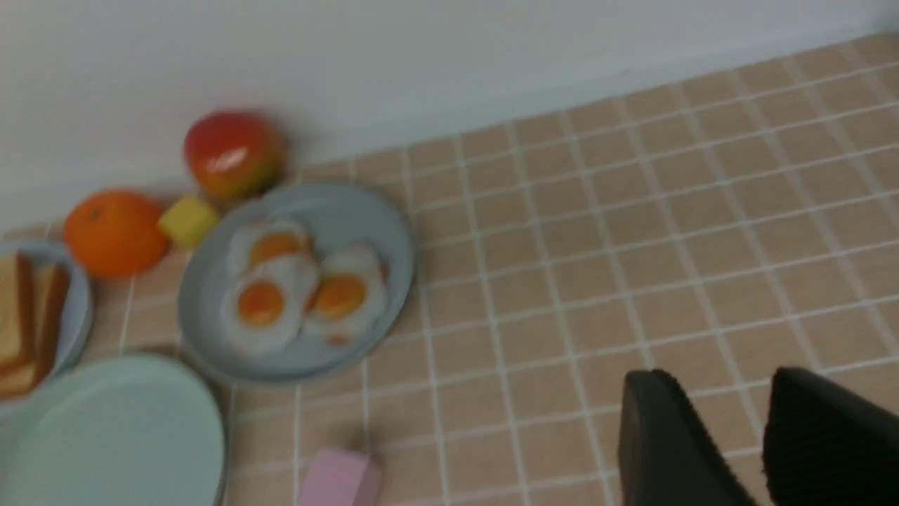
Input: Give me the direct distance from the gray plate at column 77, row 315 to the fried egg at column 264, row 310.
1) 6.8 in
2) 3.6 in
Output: 1
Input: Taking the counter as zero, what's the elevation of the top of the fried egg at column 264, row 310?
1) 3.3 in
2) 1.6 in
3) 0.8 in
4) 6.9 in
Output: 3
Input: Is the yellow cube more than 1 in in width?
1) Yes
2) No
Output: 1
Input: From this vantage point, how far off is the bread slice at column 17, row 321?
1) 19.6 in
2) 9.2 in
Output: 1
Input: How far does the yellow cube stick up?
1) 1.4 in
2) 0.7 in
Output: 1
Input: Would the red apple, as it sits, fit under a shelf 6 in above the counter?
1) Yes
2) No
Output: 1
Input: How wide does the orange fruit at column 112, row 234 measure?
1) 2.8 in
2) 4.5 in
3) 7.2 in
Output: 1
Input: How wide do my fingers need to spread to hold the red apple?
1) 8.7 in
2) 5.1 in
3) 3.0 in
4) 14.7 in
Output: 3
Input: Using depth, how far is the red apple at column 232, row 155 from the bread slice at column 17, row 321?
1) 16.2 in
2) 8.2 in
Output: 2
